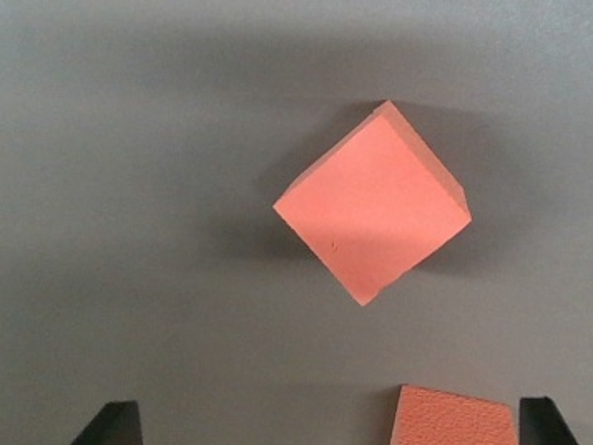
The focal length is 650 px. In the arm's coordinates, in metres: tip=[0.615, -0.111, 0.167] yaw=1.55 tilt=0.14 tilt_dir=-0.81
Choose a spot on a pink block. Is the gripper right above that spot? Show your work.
Pink block: at (379, 201)
Going straight down, the gripper lands at: (372, 258)
Offset right in the picture ≈ 0.003 m
Offset up in the picture ≈ 0.025 m
Picture right, in the arm's axes = (cos(yaw), sin(yaw)) = (cos(1.55), sin(1.55)) = (0.021, 1.000)
Picture up, in the arm's axes = (-sin(yaw), cos(yaw)) = (-1.000, 0.021)
Move = offset right × picture right + offset up × picture up = 0.003 × (0.021, 1.000) + 0.025 × (-1.000, 0.021) = (-0.025, 0.004) m
Target = tip + move = (0.615, -0.111) + (-0.025, 0.004) = (0.590, -0.107) m
Length of the move = √((-0.025)² + 0.004²) = 0.025 m
Lined up (within 0.02 m)? 0.025 ≥ 0.02, so no
